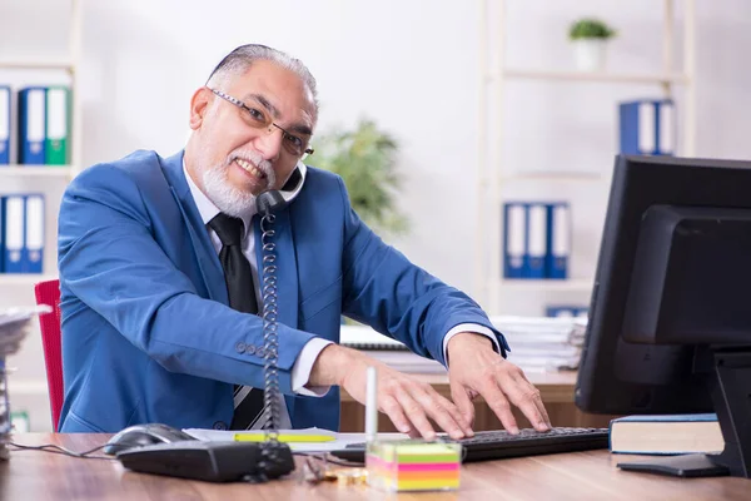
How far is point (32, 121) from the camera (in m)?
4.332
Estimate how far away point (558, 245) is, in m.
4.785
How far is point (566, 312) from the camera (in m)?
4.965
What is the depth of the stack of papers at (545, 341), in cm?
265.8
